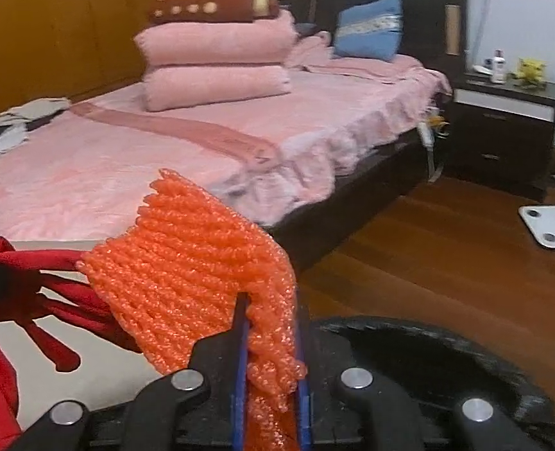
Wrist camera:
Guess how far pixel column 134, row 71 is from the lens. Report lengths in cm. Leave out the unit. 333.3
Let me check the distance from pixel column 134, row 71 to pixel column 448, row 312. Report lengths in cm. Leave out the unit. 338.7
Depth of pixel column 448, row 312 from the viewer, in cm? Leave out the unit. 104.7
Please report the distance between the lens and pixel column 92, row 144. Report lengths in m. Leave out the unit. 1.214
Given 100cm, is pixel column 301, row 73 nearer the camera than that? No.
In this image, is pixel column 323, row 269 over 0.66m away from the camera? Yes.
